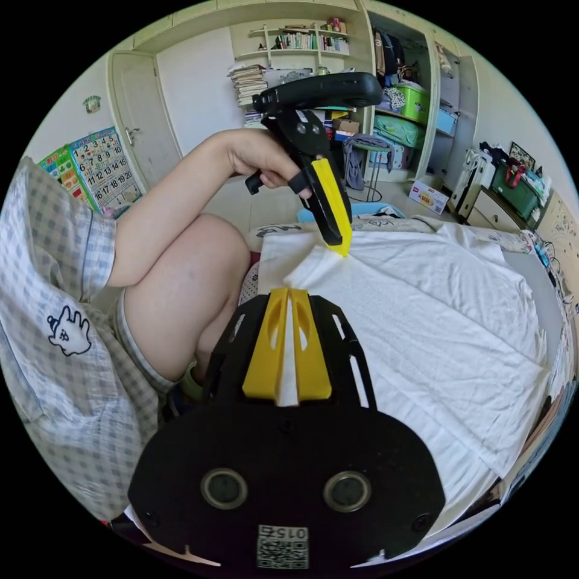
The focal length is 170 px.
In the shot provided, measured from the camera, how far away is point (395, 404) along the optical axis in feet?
0.674

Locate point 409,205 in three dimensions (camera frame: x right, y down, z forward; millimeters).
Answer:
(1381, -1078, 1575)

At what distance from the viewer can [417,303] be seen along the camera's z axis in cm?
29.6

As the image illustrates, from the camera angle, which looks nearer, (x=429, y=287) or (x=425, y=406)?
(x=425, y=406)

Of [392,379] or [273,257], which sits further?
[273,257]

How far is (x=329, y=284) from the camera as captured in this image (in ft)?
1.076

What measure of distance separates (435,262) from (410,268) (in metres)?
0.108

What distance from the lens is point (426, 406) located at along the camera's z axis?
7.63 inches

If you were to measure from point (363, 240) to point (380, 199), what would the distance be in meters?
1.769

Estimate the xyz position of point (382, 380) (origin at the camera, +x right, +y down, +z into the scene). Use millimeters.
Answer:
(140, 128, 228)

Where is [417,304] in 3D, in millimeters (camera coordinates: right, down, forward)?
(252, 15, 295)

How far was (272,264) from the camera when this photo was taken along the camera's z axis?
39.4 centimetres

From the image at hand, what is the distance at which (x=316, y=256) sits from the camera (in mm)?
368

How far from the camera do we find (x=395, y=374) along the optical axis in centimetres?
23.0

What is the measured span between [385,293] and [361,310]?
70 millimetres

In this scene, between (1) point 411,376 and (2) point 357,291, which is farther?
(2) point 357,291

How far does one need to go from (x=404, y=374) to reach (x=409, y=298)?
0.510 feet

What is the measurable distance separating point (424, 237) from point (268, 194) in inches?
79.05

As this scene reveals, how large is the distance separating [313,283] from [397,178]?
2.759 meters

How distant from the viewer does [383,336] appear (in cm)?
26.7

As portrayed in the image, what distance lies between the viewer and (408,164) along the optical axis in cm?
175.8
